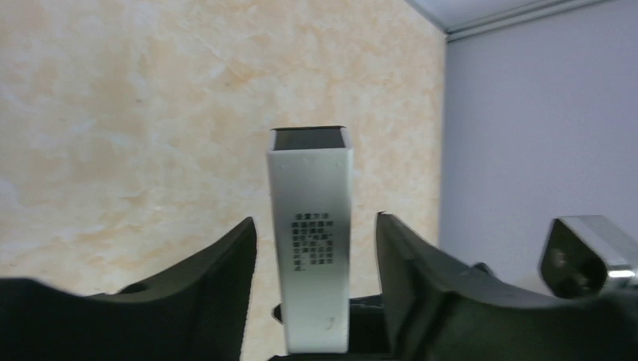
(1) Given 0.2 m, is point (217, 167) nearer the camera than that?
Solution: no
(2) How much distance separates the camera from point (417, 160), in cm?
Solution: approx. 71.2 cm
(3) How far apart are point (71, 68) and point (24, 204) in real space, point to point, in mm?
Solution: approx. 117 mm
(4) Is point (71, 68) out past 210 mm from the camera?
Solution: yes
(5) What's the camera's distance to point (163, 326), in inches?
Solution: approx. 2.6 in
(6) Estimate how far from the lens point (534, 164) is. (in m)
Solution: approx. 0.715 m
